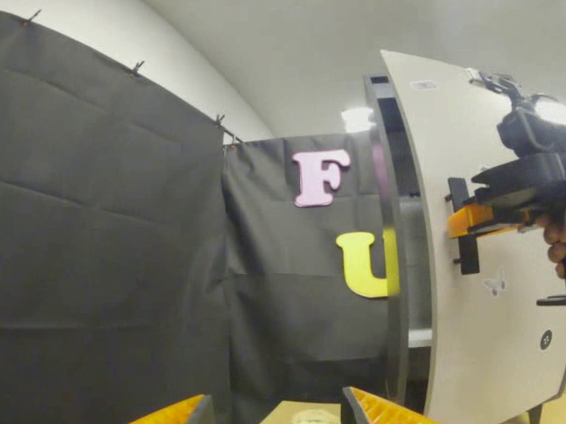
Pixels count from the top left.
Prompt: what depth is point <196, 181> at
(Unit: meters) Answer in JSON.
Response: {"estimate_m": 1.282}

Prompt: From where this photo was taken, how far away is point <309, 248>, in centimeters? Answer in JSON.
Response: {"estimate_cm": 125.4}

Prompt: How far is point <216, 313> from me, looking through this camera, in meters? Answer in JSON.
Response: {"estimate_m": 1.106}

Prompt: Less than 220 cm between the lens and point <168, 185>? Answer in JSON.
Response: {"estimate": true}

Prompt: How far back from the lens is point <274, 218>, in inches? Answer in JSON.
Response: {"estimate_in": 53.5}

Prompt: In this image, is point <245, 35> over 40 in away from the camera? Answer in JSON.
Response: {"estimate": true}

